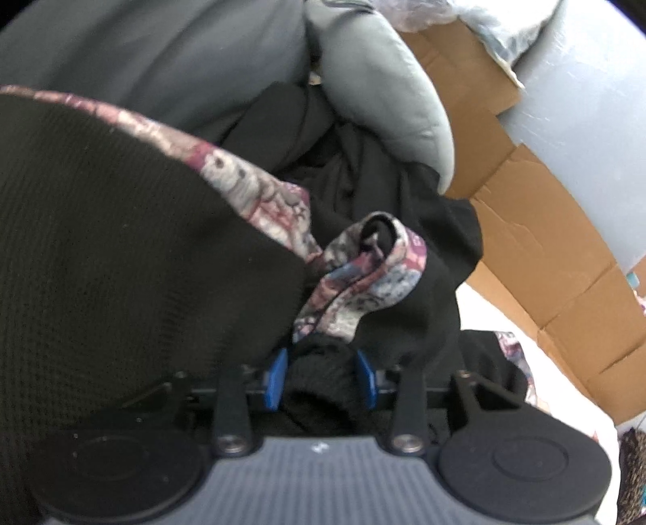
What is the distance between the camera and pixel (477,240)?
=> About 24.2 cm.
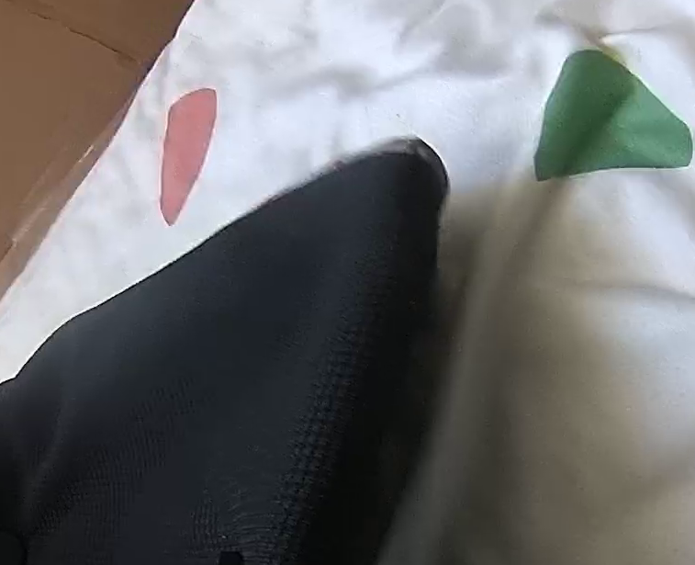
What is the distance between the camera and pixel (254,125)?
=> About 30.2 cm.
